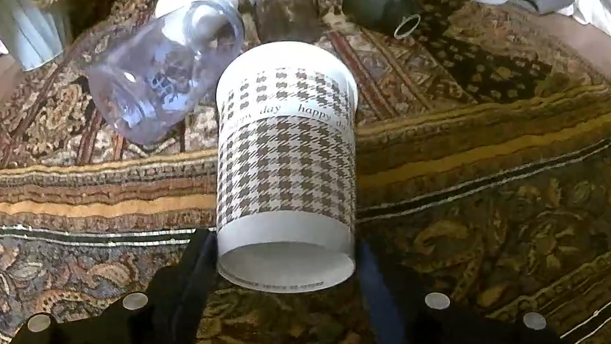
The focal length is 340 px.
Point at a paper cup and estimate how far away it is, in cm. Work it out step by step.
Pixel: (287, 101)
Opposite edges: (218, 167), (354, 167)
Size in the image = 354 − 218 = 136 px
True size ≈ 5.3 cm
Distance = focal length × true size ÷ size in the image = 340 × 5.3 ÷ 136 = 13.2 cm
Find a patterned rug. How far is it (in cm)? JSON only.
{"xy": [510, 176], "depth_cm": 17.1}
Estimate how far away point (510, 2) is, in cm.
36.5
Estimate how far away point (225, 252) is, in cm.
10.8
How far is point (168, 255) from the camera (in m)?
0.16
